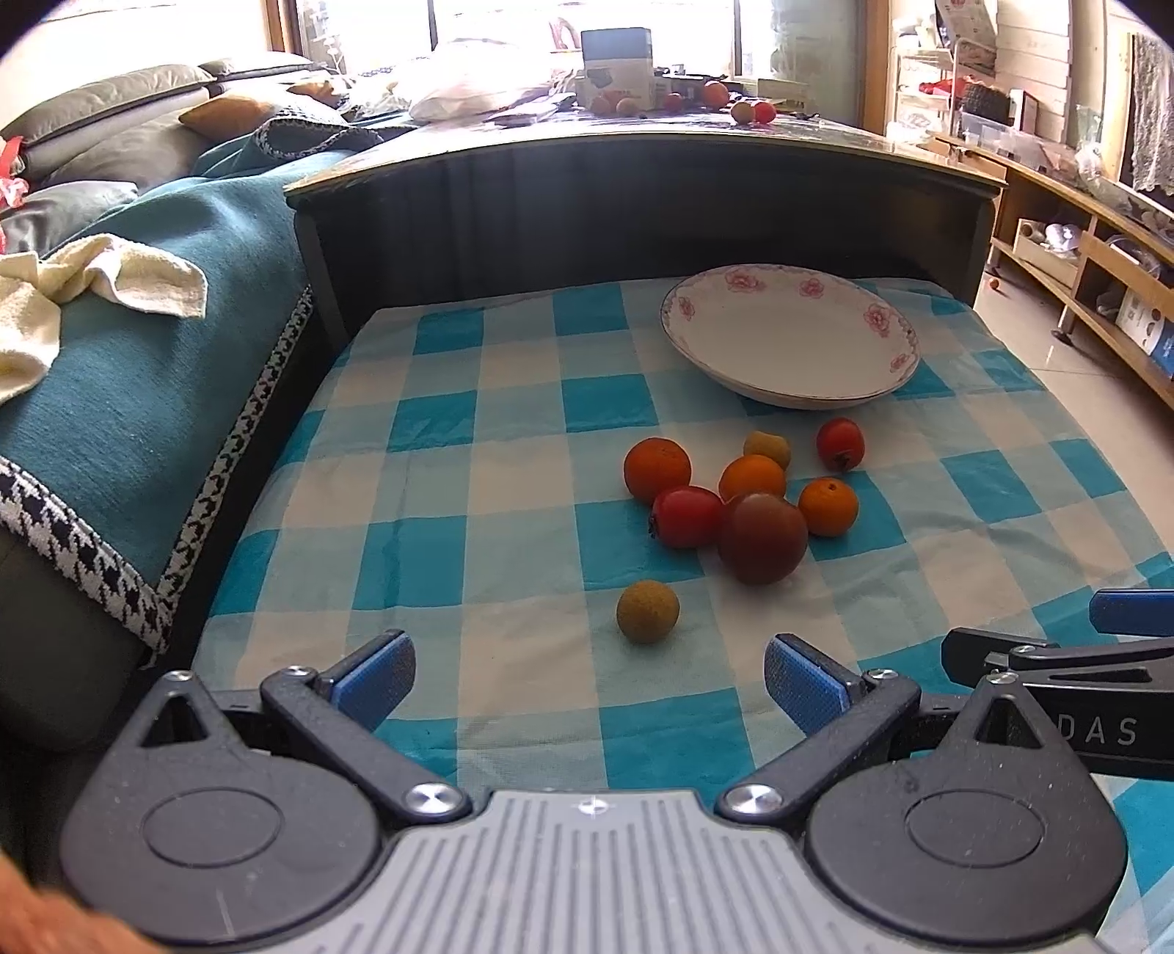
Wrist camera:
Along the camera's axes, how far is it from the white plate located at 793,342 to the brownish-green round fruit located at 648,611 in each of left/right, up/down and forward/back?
Left by 12.4 centimeters, down by 16.2 centimeters, back by 14.8 centimeters.
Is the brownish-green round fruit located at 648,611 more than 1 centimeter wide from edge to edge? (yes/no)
Yes.
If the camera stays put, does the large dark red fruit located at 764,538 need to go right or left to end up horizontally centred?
Left.
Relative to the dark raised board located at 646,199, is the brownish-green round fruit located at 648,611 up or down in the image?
Down.
